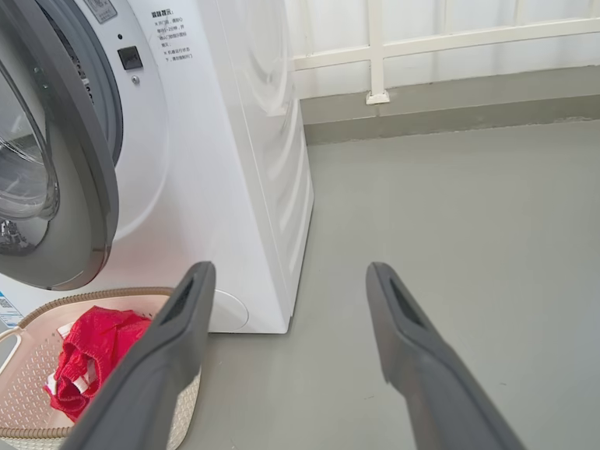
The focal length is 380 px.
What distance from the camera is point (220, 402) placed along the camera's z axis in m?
0.612

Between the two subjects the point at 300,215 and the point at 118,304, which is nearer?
the point at 118,304

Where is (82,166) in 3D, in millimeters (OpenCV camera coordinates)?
(-225, -60, 384)

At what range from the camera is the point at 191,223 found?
548 millimetres

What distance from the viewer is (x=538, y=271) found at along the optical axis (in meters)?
0.747

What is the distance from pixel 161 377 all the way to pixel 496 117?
1.394m

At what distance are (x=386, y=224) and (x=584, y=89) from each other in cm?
82.0

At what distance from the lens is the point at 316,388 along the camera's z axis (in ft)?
2.005

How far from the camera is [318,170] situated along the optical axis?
1.231 meters

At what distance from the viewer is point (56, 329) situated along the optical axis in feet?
2.156

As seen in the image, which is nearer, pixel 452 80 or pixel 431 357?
pixel 431 357

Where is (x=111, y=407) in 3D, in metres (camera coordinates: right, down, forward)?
(-0.032, 0.031, 0.062)

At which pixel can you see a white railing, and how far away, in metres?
[481, 33], 1.267 metres

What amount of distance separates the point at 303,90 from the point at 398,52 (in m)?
0.364

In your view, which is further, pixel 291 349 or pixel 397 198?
pixel 397 198

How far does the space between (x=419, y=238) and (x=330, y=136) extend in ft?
1.997

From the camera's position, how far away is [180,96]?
1.455 ft

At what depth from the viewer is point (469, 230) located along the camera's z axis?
87.6 cm
